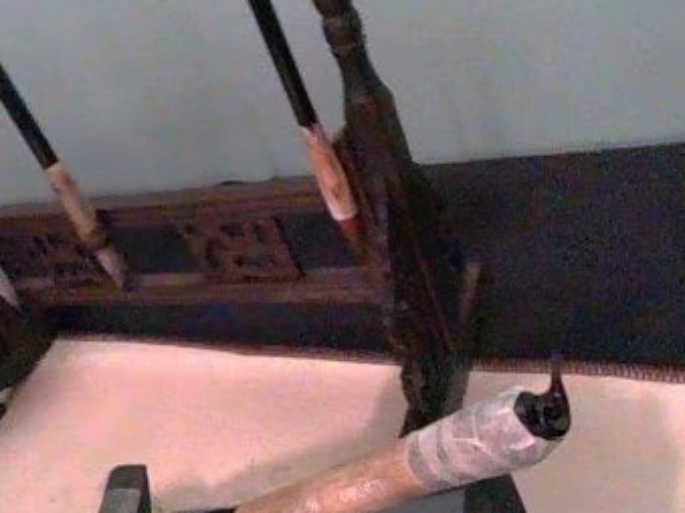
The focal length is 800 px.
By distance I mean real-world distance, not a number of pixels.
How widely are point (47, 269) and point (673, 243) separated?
0.293 m

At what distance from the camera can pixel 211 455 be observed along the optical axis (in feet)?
1.154

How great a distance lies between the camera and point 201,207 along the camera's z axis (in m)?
0.315

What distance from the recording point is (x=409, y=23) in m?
0.421

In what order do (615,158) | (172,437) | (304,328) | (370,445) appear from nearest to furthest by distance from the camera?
1. (370,445)
2. (172,437)
3. (304,328)
4. (615,158)

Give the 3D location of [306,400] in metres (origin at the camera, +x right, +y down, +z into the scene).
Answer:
(-0.017, 0.064, 0.356)

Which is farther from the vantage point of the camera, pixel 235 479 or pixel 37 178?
pixel 37 178

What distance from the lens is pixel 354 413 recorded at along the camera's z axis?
1.120ft

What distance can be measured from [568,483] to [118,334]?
10.29 inches

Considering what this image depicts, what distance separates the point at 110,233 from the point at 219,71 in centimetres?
17.8

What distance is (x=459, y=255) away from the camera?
347mm

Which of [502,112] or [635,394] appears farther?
[502,112]

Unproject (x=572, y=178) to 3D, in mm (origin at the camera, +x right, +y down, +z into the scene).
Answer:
(117, -40, 419)

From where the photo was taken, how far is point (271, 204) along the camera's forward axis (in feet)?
0.989

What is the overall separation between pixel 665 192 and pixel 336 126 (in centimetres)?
18.9

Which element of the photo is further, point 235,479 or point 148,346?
point 148,346

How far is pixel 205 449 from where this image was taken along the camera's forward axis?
14.01 inches

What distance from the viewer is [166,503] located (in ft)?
1.112

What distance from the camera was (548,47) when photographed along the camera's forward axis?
0.407 m

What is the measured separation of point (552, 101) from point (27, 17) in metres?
0.332

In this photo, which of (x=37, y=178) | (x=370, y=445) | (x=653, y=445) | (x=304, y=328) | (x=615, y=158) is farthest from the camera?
(x=37, y=178)

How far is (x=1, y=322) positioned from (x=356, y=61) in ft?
0.907

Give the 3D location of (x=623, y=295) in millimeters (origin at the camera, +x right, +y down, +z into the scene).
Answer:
(118, 16, 348)
